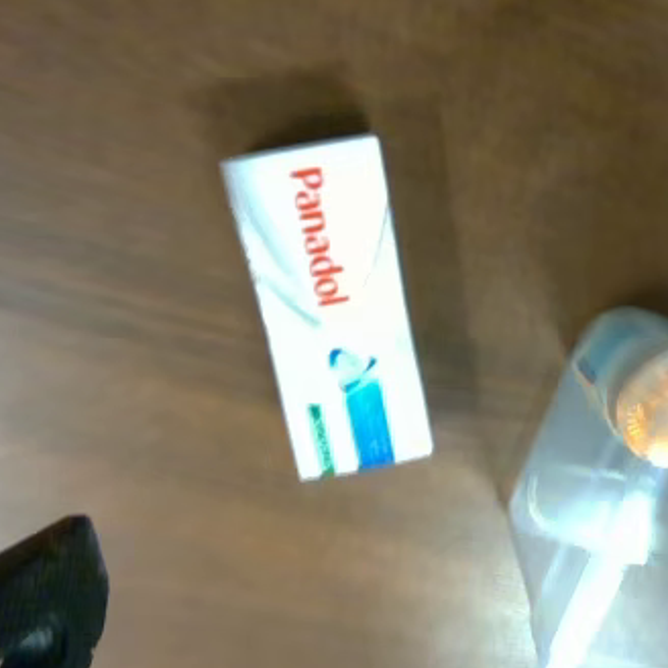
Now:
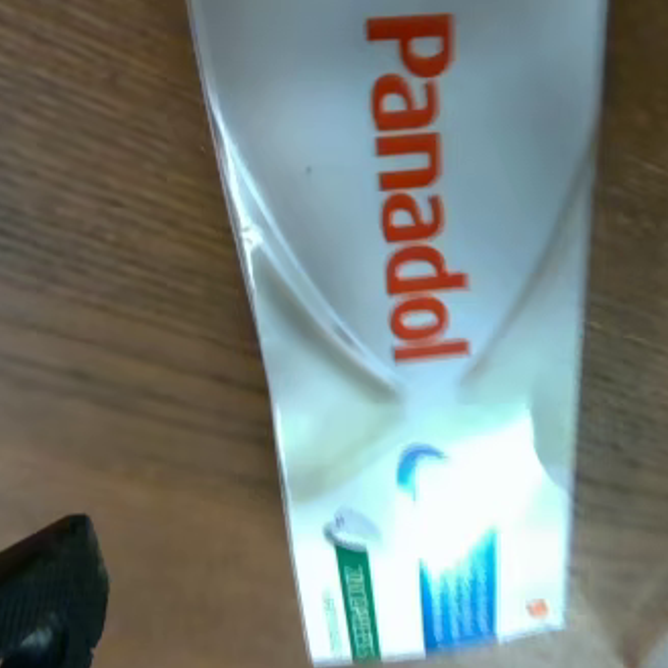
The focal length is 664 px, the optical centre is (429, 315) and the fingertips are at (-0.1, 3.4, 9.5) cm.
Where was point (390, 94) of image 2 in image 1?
[301, 197]
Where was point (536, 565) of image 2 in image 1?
[411, 418]
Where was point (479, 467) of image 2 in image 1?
[366, 356]
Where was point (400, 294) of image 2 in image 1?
[317, 276]
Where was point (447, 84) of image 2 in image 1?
[323, 192]
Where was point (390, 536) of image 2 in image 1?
[330, 393]
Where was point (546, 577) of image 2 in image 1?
[418, 427]
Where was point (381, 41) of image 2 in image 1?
[296, 178]
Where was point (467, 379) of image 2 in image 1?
[351, 313]
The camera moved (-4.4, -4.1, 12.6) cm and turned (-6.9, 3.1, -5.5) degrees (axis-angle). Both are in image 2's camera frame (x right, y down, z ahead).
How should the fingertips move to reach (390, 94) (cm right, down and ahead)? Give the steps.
Same point in image 1: (301, 197)
Lens distortion: small
Without the rotation = (301, 197) rotated by (6.9, -3.1, 5.5) degrees = (275, 96)
Shift in x = 275 − 390 = -115 px
Pixels from centre = 275 − 429 = -154 px
Depth = (focal length × move right − pixels from centre × move ahead) / shift = (664 × (-4.4) − (-154) × 12.6) / (-115) = (-2921.6 − (-1940.4)) / (-115) = -981.2 / (-115) = 8.5 cm
Right of the camera = (x − centre x) × depth / focal length = (390 − 429) × 8.5 / 664 = -0.5 cm
Down from the camera = (y − centre y) × depth / focal length = (94 − 315) × 8.5 / 664 = -2.8 cm
From the fingertips = (right, down, depth) − fingertips = (-0.5, -2.8, 8.5) − (-0.1, 3.4, 9.5) = (-0.4, -6.2, -1.0) cm
Between the fingers? no
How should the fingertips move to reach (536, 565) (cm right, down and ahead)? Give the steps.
Same point in image 1: (411, 418)
Lens distortion: small
Without the rotation = (411, 418) rotated by (6.9, -3.1, 5.5) degrees = (369, 334)
Shift in y = 334 − 565 = -231 px
Pixels from centre = 334 − 315 = 19 px
Depth = (focal length × move down − pixels from centre × move ahead) / shift = (664 × (-4.1) − 19 × 12.6) / (-231) = (-2722.4 − 239.4) / (-231) = -2961.8 / (-231) = 12.8 cm
Right of the camera = (x − centre x) × depth / focal length = (536 − 429) × 12.8 / 664 = 2.1 cm
Down from the camera = (y − centre y) × depth / focal length = (565 − 315) × 12.8 / 664 = 4.8 cm
From the fingertips = (right, down, depth) − fingertips = (2.1, 4.8, 12.8) − (-0.1, 3.4, 9.5) = (2.2, 1.4, 3.3) cm
Between the fingers? no
